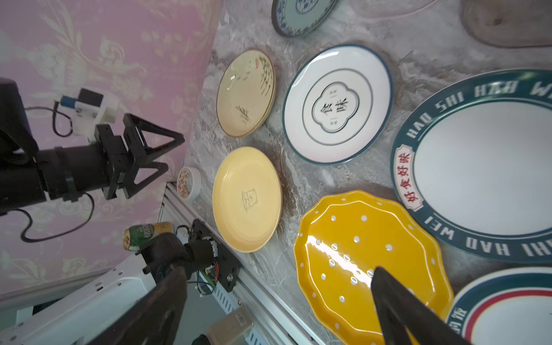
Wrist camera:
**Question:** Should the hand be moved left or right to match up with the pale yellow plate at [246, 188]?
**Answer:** Left.

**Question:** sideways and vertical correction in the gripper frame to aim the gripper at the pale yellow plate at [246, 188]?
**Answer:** 7.0 cm to the left, then 14.2 cm down.

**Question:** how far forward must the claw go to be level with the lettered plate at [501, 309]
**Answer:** 5.8 cm.

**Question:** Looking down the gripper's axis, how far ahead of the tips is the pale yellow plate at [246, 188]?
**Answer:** 30.7 cm.

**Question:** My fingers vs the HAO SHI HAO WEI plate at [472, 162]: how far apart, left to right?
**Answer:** 21.9 cm to the right.

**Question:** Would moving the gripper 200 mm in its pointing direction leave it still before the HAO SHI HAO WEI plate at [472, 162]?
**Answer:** No.

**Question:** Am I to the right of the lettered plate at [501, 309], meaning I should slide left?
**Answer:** No.

